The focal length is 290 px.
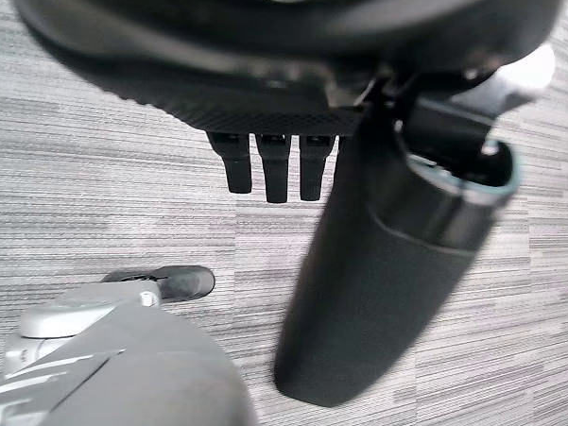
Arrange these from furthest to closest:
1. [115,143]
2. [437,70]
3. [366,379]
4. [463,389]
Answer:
[463,389]
[115,143]
[366,379]
[437,70]

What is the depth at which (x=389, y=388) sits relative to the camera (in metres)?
0.669

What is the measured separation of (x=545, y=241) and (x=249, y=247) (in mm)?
916

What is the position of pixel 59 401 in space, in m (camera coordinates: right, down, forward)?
(-0.058, 0.049, 0.074)

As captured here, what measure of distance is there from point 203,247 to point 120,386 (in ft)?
1.671

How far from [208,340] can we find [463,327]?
0.840 m

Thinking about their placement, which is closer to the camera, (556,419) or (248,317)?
(248,317)

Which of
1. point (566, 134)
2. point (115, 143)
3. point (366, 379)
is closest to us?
point (366, 379)

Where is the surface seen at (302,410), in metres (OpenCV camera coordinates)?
(0.041, 0.432, 0.605)

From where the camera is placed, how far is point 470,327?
0.741m

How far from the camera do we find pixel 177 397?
0.083 m

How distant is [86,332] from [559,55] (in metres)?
1.412

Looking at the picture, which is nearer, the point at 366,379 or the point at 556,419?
the point at 366,379

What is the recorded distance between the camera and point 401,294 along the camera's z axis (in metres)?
0.058

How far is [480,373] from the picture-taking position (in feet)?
2.426

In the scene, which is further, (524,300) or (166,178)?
(524,300)

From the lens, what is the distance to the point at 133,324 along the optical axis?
5.51 inches

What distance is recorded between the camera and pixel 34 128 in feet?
1.748

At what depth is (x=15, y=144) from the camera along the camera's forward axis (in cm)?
52.4

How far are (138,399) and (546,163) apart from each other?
1.192 metres

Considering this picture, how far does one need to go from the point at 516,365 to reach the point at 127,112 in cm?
117.3

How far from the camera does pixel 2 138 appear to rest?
52.0 cm

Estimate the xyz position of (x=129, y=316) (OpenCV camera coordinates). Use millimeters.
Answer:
(-84, 57, 159)
